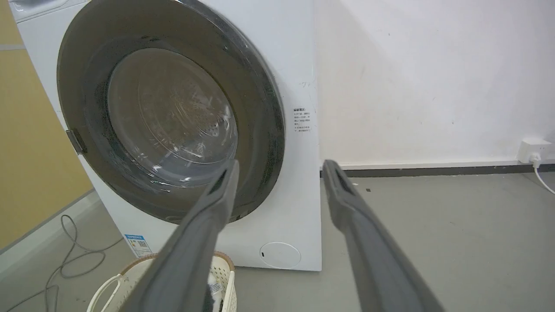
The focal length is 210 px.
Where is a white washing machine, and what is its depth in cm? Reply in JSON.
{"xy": [178, 78], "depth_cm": 42.4}
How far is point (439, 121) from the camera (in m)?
0.846
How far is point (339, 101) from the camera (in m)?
0.869
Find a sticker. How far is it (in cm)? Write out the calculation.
Location: (301, 115)
Endpoints: (302, 108), (302, 131)
Size in the image = 131 - 108 = 23 px
Actual size ≈ 4.5 cm
Distance from the camera = focal length · actual size / size in the image = 210 · 4.5 / 23 = 41.1 cm
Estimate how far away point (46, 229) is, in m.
0.880
